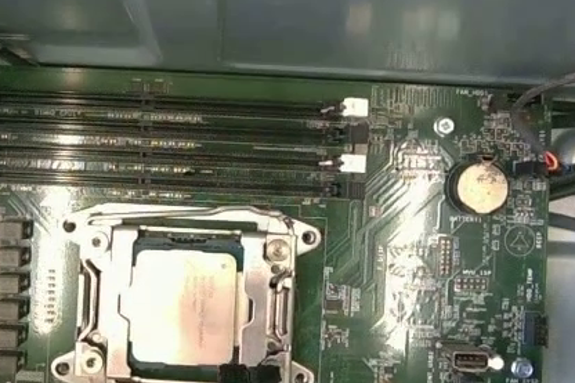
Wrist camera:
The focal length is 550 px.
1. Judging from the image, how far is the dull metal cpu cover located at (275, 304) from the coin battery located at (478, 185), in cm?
Estimated: 9.1 centimeters.
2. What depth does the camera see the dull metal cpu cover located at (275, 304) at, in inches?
About 8.3 inches.
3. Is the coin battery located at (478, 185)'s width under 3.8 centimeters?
yes
